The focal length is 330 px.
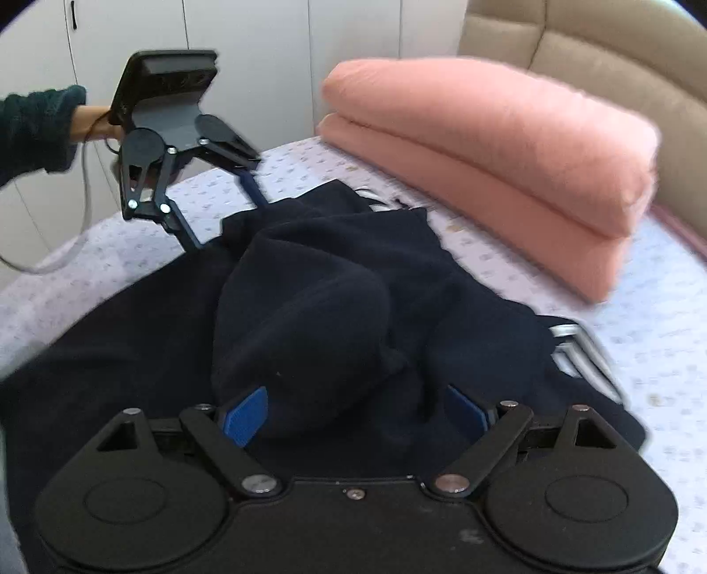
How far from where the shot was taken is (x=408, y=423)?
246mm

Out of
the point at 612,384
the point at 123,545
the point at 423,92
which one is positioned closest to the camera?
the point at 123,545

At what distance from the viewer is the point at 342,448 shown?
0.234m

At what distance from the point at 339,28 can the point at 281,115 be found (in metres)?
0.440

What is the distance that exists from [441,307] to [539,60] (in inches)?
31.47

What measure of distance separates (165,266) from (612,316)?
0.612m

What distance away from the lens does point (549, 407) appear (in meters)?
0.260

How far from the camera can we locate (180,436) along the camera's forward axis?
79mm

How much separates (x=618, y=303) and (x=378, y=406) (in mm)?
410

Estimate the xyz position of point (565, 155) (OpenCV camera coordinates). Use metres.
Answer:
(0.258, -0.194, 0.324)

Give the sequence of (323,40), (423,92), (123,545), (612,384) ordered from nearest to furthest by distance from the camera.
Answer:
(123,545) → (612,384) → (423,92) → (323,40)

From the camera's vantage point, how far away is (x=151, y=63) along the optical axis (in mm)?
179

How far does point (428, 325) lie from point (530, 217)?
25.5cm

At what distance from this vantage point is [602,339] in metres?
0.347

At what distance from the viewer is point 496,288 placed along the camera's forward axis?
394 millimetres

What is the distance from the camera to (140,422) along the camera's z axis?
0.241 ft

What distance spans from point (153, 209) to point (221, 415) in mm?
209

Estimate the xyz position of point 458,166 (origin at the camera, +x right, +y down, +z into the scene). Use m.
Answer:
(0.156, -0.226, 0.476)

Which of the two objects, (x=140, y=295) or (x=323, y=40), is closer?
(x=140, y=295)

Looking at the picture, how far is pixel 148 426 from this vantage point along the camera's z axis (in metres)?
0.073

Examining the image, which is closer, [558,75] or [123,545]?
[123,545]

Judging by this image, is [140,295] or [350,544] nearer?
[350,544]

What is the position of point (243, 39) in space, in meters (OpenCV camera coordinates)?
(-0.401, -0.925, 0.800)
